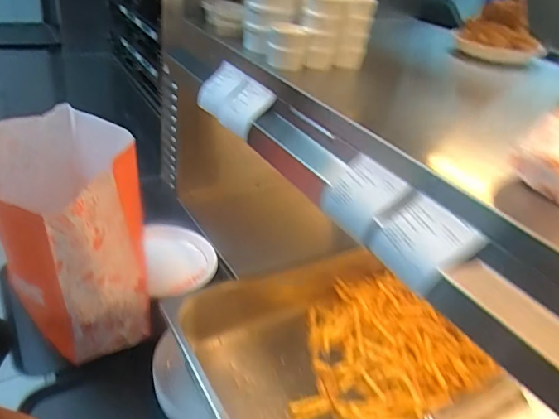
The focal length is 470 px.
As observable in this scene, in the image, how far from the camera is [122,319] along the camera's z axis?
0.70 m

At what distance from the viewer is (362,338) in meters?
0.79

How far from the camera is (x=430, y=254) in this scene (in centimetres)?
47.0

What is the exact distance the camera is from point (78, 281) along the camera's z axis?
608 mm

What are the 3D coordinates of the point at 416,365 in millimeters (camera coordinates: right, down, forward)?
(213, 243, 739)

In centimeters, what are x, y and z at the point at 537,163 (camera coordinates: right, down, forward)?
(24.0, -4.3, 44.8)

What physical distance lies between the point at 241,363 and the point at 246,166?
0.59 m

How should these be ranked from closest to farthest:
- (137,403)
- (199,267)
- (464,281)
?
(464,281)
(137,403)
(199,267)

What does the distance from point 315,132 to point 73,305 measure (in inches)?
15.82

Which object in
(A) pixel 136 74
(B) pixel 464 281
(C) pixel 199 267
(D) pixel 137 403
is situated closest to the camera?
(B) pixel 464 281

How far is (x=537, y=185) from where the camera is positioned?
0.46 metres

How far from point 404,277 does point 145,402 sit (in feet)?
1.38

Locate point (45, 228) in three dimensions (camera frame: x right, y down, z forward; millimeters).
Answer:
(-275, 22, 536)

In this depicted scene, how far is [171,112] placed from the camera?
3.263 ft

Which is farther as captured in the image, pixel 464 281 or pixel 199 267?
pixel 199 267

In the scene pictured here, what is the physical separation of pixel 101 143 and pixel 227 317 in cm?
34.4

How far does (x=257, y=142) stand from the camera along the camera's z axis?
2.167 ft

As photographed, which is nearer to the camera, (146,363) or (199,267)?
(146,363)

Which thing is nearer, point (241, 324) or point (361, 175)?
point (361, 175)

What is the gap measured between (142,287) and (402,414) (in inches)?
16.92

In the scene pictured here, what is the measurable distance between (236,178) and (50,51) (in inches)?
49.29

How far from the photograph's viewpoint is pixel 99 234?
61.4cm

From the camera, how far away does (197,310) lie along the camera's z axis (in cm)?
74.5
